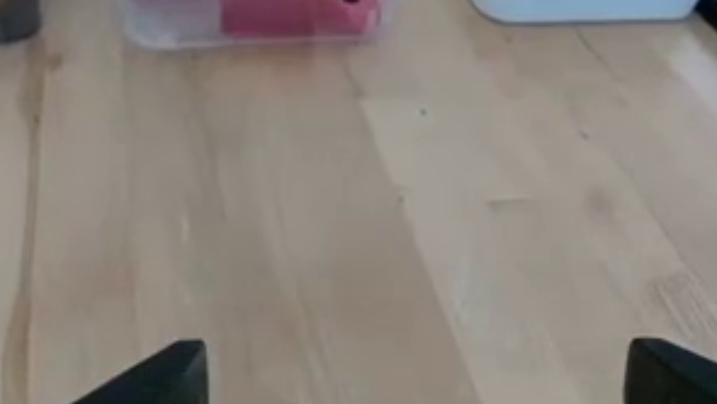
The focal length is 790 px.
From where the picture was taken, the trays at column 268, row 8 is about 48 centimeters away.
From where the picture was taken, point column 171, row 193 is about 39 centimeters away.
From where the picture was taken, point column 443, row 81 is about 50 centimeters away.
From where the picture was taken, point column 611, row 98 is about 51 centimeters away.
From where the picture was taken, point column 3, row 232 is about 36 centimeters away.
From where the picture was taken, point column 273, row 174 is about 41 centimeters away.
